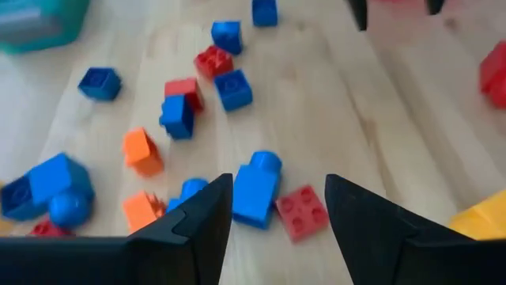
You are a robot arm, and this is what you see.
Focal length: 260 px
How far in the gripper's pointing direction does the red flat brick at (301, 211) lie beyond the fingertips, in centimeters? Just the number.
6.6
How far away is the blue brick at (257, 188) from the hand's fingertips, in centimeters? Just the number.
8.4
Where does the red flat brick at (301, 211) sit, left or right, with respect to the gripper?
right
In the gripper frame, what's the up/down move from the current aim to the red flat brick at (301, 211), in centimeters?
down by 5.6
